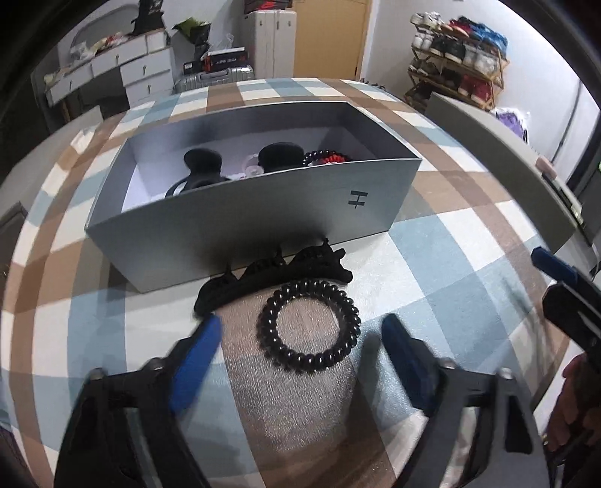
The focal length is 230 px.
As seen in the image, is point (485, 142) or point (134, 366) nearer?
point (134, 366)

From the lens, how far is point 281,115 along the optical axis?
156 mm

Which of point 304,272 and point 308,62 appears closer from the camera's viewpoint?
point 304,272

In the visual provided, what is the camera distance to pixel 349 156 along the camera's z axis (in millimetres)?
181

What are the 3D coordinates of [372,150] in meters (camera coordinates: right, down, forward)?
(0.053, -0.079, 0.153)

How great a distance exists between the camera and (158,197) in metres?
0.167

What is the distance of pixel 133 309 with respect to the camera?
116 mm

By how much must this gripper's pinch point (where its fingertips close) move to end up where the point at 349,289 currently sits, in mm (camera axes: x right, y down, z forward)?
(30, -15, 6)

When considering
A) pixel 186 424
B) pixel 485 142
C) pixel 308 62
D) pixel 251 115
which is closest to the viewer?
pixel 186 424

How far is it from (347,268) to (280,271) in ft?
0.144

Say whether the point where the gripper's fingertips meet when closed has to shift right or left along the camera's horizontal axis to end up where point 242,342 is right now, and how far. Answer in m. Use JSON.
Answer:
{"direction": "left", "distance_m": 0.031}

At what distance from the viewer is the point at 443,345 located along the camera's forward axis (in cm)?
11.7

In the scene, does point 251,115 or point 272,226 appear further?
point 251,115

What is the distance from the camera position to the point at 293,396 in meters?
0.100

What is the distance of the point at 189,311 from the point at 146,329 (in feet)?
0.102

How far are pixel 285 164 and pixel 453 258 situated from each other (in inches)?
5.75

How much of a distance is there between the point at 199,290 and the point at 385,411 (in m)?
0.121

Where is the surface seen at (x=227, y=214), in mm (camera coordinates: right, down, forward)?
(-33, -19, 101)

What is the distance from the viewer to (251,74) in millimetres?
1024

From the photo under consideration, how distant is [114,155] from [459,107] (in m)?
0.644

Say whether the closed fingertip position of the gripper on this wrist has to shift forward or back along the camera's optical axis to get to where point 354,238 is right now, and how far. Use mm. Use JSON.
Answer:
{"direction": "forward", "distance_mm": 27}

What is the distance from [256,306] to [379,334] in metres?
0.072

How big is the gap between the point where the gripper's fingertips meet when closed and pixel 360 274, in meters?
0.046

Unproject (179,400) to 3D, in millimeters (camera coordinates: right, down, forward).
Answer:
(-42, 50, 60)

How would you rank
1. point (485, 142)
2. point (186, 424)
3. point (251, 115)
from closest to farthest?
point (186, 424) < point (251, 115) < point (485, 142)

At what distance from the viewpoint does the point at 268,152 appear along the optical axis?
0.456 feet

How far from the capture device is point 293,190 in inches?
4.08
